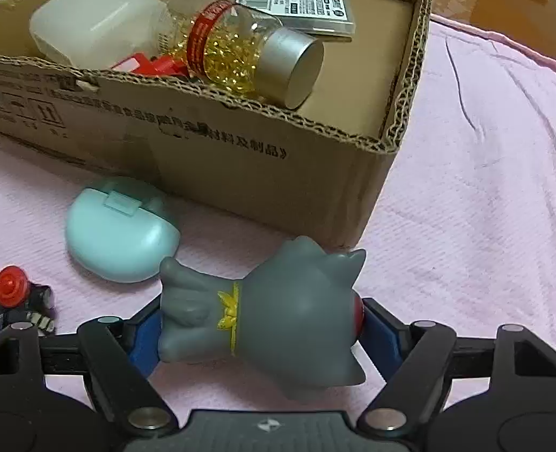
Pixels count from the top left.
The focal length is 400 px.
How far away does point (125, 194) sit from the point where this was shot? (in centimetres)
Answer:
17.8 cm.
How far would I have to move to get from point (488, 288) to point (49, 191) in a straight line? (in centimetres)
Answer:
24.3 cm.
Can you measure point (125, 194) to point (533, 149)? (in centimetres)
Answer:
25.2 cm.
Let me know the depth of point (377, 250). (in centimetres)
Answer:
19.2 cm.
